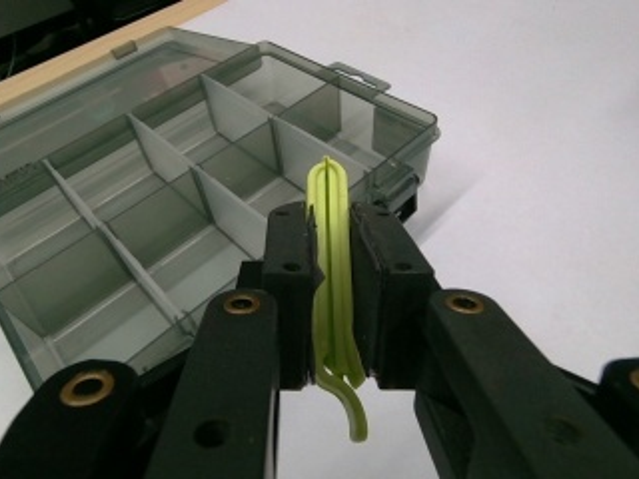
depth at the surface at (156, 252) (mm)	205
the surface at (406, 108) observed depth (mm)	210
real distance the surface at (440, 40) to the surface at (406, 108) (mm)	152
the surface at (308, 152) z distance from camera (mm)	209
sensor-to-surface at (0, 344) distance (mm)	188
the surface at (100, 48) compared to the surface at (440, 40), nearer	surface at (440, 40)
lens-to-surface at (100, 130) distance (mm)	217
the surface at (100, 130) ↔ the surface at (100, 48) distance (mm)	239
